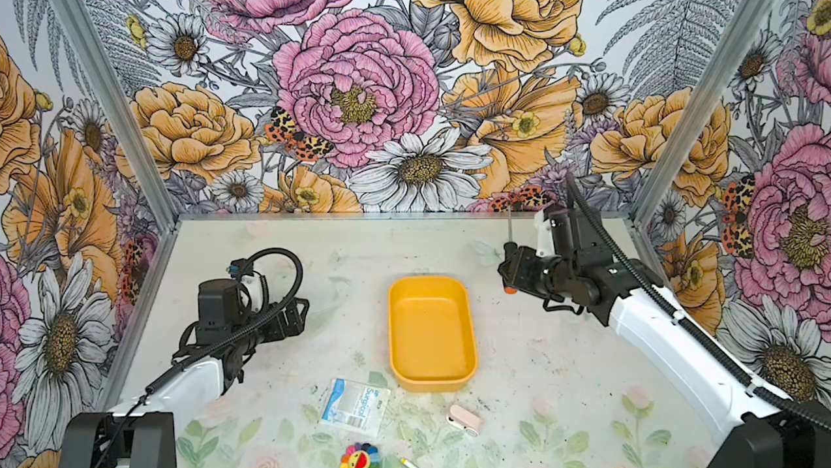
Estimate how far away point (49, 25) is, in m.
0.84
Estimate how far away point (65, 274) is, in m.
0.88
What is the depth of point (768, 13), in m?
0.86
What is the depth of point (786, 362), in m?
0.84
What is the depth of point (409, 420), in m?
0.91
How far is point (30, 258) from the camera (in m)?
0.79
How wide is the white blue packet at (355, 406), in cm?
10.9
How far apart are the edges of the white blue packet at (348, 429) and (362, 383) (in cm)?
8.7
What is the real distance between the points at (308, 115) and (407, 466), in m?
0.73
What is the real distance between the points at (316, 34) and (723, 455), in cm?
89.2
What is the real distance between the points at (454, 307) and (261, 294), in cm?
45.0
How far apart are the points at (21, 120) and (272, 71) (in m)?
0.44
